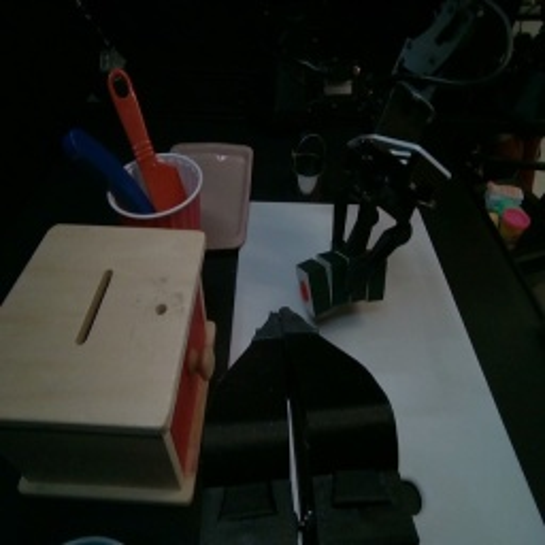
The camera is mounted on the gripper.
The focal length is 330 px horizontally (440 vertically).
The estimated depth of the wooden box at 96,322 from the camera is 24 cm.
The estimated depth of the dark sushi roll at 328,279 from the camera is 34 cm.
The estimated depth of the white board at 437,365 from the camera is 35 cm.
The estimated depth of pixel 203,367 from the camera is 27 cm.
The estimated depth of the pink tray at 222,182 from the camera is 54 cm.
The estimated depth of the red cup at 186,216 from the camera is 33 cm.
